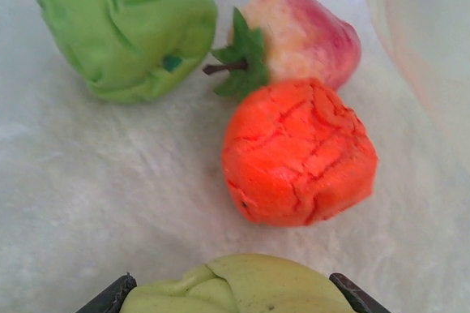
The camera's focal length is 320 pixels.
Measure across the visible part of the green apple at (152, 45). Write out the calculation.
Physical size ≈ 6.3 cm
Opposite edges: (57, 45), (211, 45)
Apparent size = 211 − 57 = 154 px
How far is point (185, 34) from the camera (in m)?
0.128
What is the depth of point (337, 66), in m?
0.142
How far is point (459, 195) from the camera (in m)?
0.181
